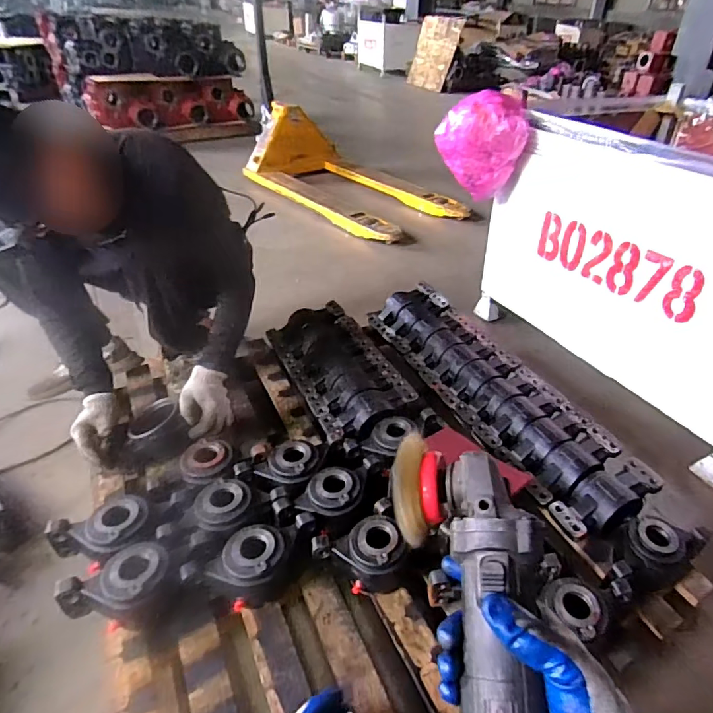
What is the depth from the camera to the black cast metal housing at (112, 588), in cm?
80.4
